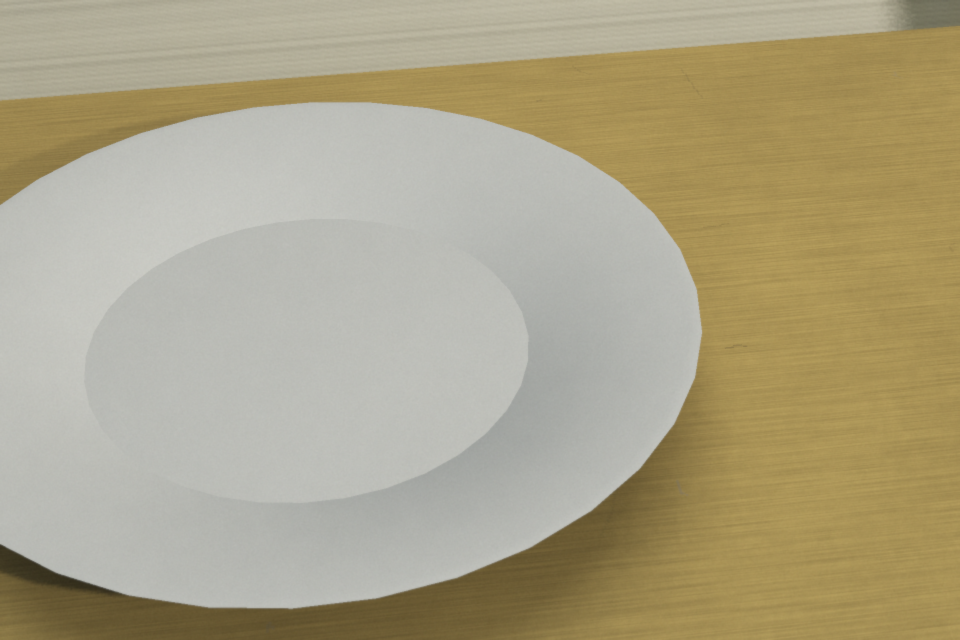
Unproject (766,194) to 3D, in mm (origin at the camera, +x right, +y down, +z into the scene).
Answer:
(83, -36, 471)

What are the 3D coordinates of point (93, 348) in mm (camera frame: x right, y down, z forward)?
(-98, 7, 414)

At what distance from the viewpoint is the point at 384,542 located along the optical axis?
0.348 meters

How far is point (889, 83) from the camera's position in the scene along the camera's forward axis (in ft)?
1.700

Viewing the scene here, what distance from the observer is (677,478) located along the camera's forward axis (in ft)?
1.247

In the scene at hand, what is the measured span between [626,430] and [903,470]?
67 millimetres

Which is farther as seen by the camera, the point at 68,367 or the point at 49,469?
the point at 68,367

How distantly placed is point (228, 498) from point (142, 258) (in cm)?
9.6

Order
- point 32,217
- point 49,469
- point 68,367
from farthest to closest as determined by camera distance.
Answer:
point 32,217, point 68,367, point 49,469

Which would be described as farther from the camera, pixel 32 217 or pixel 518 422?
pixel 32 217

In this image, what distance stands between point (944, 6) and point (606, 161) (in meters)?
0.287

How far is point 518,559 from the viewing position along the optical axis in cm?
36.1

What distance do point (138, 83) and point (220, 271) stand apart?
10.34 inches

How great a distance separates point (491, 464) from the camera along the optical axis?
0.372 meters

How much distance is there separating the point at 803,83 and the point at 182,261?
20.7 cm

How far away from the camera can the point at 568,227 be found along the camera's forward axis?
17.26 inches

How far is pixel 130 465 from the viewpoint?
37.9cm

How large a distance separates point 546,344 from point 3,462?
0.133 metres

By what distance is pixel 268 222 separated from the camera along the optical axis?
1.495 ft

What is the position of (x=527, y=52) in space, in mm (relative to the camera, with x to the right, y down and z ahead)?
(20, -113, 691)

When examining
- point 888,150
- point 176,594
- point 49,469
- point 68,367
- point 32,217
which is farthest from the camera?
point 888,150

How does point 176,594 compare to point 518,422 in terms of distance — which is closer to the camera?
point 176,594

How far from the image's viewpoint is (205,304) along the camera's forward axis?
0.427 metres
